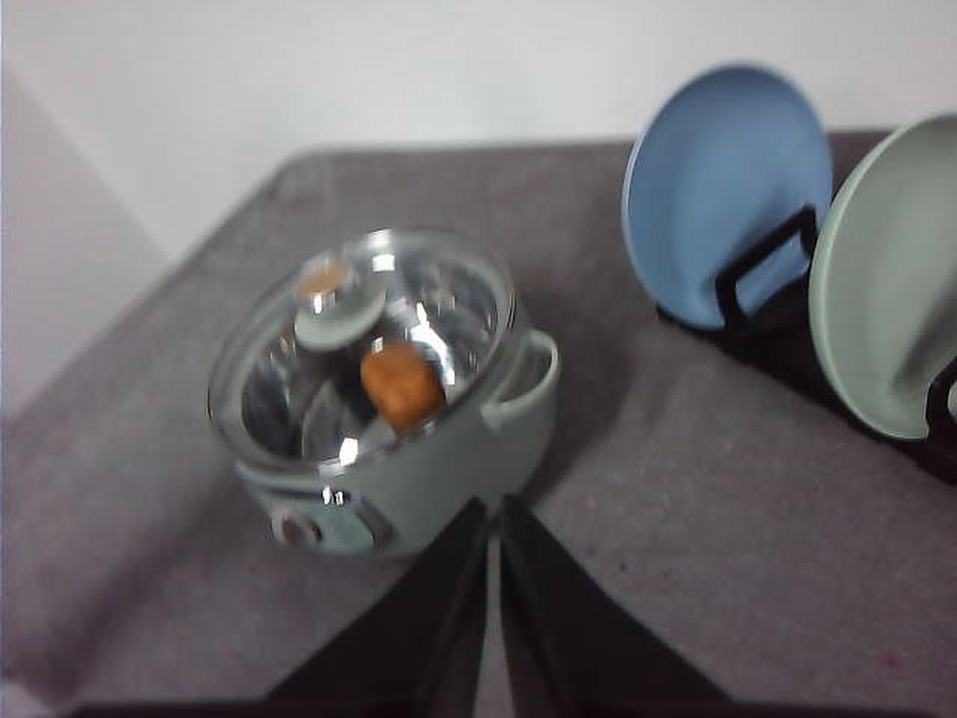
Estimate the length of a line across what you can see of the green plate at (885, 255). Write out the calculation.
True span ~ 17.2 cm
Edges: (882, 142), (882, 433)
Apparent span = 433 - 142 = 291 px
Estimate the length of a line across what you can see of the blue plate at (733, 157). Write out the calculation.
True span ~ 19.2 cm
Edges: (637, 273), (805, 100)
Apparent span = sqrt((805 - 637)**2 + (273 - 100)**2) = 241 px
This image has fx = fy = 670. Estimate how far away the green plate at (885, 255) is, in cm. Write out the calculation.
Distance = focal length * true span / apparent span = 670 * 17.2 / 291 = 39.6 cm
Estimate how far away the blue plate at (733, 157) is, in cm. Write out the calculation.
Distance = focal length * true span / apparent span = 670 * 19.2 / 241 = 53.4 cm
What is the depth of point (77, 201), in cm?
138.1
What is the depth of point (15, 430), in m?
0.815
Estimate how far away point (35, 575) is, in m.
0.637
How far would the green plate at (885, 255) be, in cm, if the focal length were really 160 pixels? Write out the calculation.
Distance = focal length * true span / apparent span = 160 * 17.2 / 291 = 9.5 cm
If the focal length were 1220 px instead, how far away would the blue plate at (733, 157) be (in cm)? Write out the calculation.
Distance = focal length * true span / apparent span = 1220 * 19.2 / 241 = 97.2 cm
